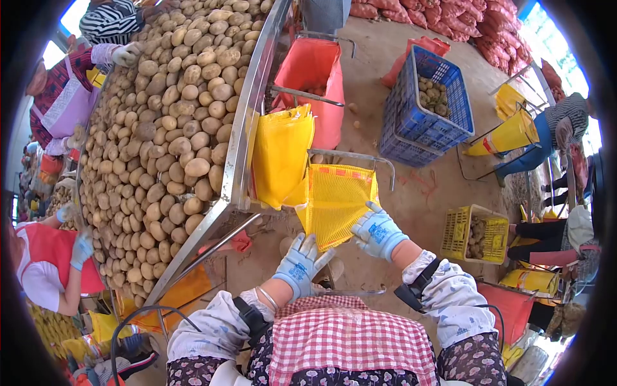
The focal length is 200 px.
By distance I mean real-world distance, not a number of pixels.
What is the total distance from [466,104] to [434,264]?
0.940 meters

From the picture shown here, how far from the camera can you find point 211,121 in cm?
42.2

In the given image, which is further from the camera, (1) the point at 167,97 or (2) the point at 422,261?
(1) the point at 167,97

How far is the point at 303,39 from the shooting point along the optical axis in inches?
23.22

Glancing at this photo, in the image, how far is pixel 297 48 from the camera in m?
0.610

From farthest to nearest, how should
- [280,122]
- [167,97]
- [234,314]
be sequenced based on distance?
[280,122] > [167,97] > [234,314]

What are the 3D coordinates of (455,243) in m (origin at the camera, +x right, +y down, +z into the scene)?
(0.985, 0.300, 0.992)

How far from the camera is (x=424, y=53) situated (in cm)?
73.2

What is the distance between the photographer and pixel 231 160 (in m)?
0.402

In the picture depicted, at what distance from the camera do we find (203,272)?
1138mm

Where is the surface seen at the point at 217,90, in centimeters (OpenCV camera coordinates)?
(-21.8, -26.6, 40.0)

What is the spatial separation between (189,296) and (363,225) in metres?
1.207

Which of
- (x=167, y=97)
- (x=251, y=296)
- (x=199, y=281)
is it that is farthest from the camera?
(x=199, y=281)

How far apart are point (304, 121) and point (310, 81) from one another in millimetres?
296

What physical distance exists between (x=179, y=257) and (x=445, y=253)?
1447mm

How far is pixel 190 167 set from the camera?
0.390 meters

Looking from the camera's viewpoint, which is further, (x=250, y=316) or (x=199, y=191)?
(x=199, y=191)

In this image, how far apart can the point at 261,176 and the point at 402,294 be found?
0.570m

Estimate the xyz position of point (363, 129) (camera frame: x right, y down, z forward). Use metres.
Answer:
(0.406, -0.483, 1.288)

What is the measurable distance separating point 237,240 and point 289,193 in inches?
22.24

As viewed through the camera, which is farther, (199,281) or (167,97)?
(199,281)

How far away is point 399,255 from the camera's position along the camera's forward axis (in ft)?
1.170

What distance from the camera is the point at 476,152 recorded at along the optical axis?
1.191 m
